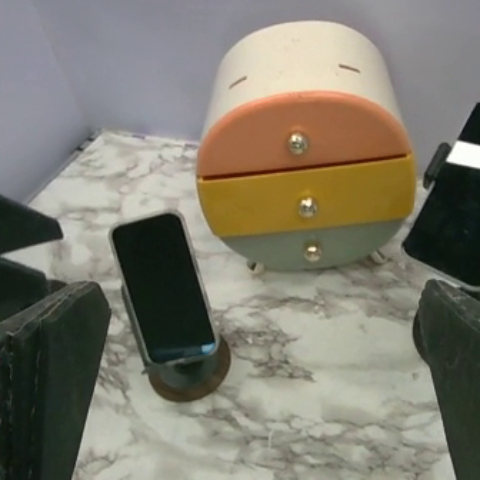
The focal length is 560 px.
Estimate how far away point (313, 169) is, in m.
0.56
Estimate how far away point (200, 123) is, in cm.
91.0
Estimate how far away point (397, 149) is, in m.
0.56
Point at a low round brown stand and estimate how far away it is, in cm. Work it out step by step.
Position in the image: (192, 377)
Opposite edges: (155, 390), (231, 360)
Size in pixels = √((231 − 155)² + (390 − 360)²) = 82 px
Actual size ≈ 8.7 cm
Distance = focal length × actual size ÷ size in pixels = 560 × 8.7 ÷ 82 = 59.4 cm
